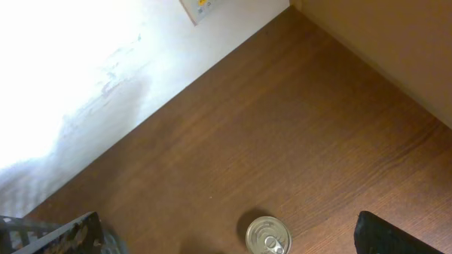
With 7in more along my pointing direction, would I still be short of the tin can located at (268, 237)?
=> yes
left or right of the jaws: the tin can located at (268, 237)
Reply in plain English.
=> Relative to the gripper, the tin can located at (268, 237) is on the right.
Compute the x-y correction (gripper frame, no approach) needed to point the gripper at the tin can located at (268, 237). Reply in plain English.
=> Aligning the claw with the tin can located at (268, 237) in gripper coordinates takes 2.5in to the right and 10.1in down.
